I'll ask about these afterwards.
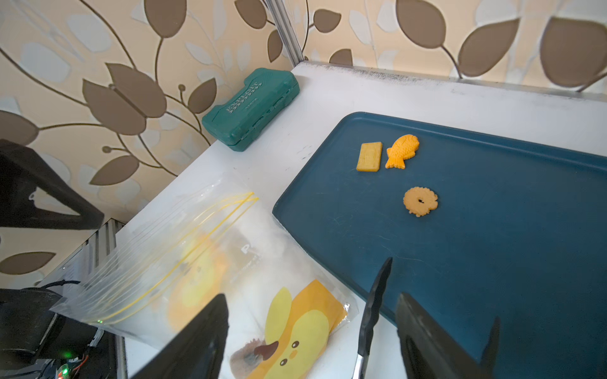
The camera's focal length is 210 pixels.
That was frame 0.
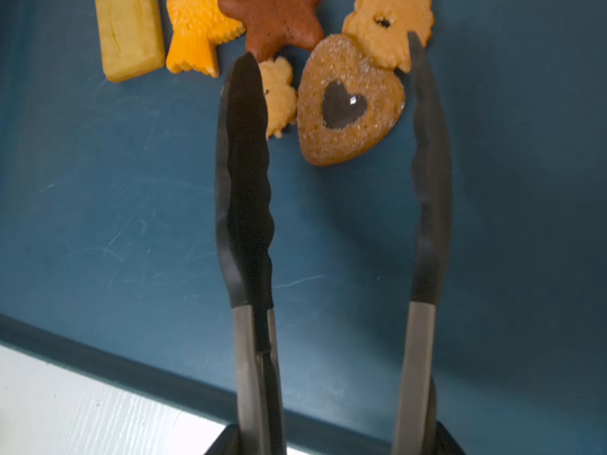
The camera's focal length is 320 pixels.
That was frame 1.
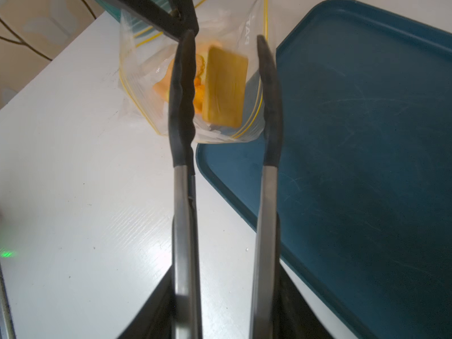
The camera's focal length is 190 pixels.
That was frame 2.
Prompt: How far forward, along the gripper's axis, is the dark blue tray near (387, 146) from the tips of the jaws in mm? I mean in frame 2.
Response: 111

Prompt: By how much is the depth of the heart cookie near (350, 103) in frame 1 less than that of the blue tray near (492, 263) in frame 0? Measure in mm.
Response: 82

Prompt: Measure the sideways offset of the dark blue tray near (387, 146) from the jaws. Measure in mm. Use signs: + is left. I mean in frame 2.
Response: -158

